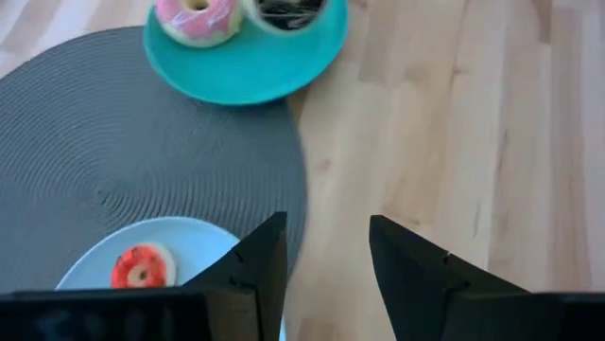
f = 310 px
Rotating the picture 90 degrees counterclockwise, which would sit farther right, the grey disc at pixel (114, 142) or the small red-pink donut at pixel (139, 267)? The small red-pink donut
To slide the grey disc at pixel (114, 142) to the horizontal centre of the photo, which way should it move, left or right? Right
